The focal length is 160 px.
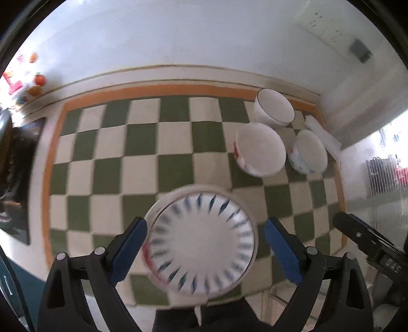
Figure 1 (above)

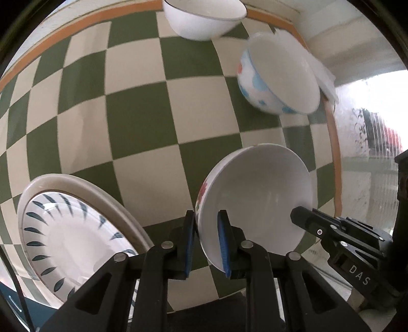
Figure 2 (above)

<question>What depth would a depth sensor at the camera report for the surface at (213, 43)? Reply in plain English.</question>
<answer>Approximately 0.203 m.</answer>
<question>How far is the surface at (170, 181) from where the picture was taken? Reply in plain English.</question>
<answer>The depth is 0.201 m.</answer>
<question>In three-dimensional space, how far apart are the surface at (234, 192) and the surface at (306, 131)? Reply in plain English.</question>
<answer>The distance is about 0.234 m.</answer>
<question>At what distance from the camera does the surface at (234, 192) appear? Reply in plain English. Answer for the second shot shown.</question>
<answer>I'd estimate 0.158 m.</answer>
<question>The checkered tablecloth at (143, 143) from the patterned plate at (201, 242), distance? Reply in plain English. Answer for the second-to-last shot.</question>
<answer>I'd say 0.235 m.</answer>
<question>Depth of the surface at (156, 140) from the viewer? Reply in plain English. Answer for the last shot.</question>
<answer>It's about 0.192 m away.</answer>
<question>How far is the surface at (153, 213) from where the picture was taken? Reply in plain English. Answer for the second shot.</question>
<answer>Estimated at 0.196 m.</answer>
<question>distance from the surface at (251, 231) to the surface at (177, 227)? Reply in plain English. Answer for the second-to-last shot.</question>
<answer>That's roughly 0.126 m.</answer>
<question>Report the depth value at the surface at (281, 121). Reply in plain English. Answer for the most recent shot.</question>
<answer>Close to 0.249 m.</answer>
